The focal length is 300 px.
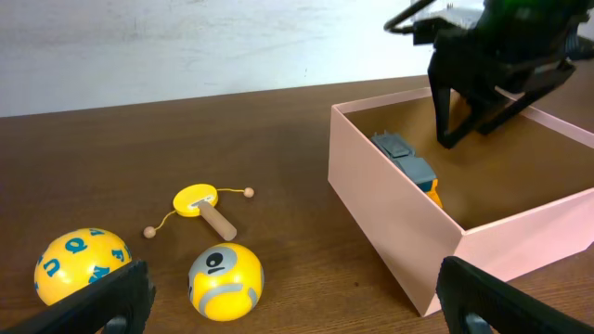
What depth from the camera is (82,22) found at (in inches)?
19.00

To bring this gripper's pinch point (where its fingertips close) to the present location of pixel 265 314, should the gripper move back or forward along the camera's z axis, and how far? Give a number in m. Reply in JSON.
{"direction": "forward", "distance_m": 0.149}

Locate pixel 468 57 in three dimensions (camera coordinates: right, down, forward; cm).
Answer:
(12.6, -8.2, 22.2)

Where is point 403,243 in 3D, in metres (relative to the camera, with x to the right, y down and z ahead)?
(0.085, 0.061, 0.244)

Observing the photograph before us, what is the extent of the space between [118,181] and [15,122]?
0.314 meters

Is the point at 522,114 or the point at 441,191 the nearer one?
the point at 522,114

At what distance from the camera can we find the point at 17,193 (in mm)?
372

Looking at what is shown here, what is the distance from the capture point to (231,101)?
569 millimetres

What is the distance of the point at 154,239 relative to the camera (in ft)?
1.013

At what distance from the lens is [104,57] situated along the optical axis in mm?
516

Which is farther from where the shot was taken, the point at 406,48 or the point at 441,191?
the point at 406,48

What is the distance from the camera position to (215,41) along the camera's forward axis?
1.766ft

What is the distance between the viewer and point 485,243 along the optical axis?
0.643 feet

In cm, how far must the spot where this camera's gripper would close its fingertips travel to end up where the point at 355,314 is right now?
17.7

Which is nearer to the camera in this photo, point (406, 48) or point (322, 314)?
point (322, 314)

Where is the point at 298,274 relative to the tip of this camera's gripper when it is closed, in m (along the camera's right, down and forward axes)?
(0.001, 0.063, 0.179)

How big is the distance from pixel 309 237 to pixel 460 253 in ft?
0.484

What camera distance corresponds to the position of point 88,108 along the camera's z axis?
55.9cm

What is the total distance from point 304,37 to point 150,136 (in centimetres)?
32.8

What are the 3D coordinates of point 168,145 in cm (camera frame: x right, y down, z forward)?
(-19.6, -3.4, 45.4)

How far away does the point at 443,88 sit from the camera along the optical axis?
0.857ft

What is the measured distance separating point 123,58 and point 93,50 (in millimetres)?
47

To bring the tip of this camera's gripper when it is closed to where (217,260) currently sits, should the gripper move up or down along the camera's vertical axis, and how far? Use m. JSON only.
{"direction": "down", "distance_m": 0.033}

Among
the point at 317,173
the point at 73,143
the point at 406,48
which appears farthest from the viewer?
the point at 406,48

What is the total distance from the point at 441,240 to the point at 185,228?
248mm

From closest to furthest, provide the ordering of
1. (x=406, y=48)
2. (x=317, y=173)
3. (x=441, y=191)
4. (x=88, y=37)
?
1. (x=441, y=191)
2. (x=317, y=173)
3. (x=88, y=37)
4. (x=406, y=48)

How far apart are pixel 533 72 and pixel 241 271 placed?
9.83 inches
